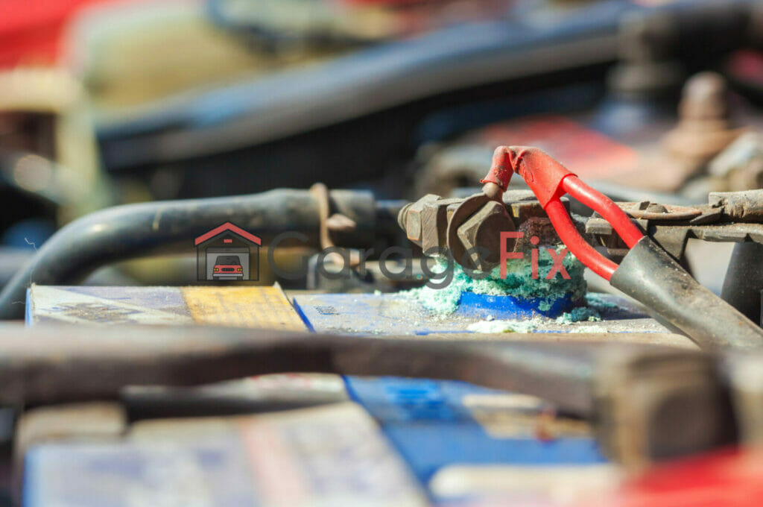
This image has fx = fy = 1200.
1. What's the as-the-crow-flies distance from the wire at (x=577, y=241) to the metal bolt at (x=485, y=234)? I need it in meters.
0.020
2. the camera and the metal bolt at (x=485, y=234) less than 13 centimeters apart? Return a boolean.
false
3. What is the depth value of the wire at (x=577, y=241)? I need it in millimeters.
262
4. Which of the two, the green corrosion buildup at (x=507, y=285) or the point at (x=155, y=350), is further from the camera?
green corrosion buildup at (x=507, y=285)
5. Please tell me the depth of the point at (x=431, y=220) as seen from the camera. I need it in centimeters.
27.5
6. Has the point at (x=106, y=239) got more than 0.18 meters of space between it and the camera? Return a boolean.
true
